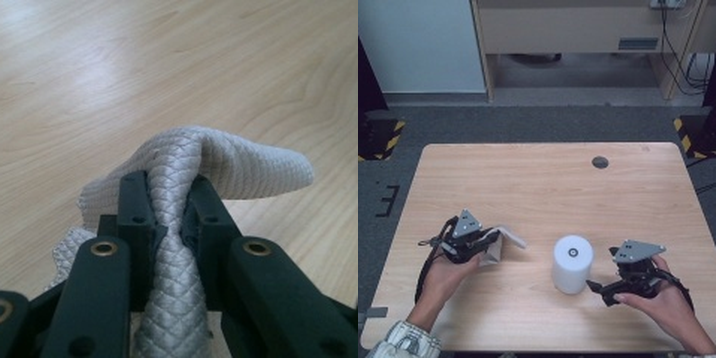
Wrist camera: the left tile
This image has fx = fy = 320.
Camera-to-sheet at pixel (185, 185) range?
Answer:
0.099 metres
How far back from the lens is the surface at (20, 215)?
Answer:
0.174 metres
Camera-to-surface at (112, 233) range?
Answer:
0.087 metres
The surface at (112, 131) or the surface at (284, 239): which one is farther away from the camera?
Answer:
the surface at (112, 131)
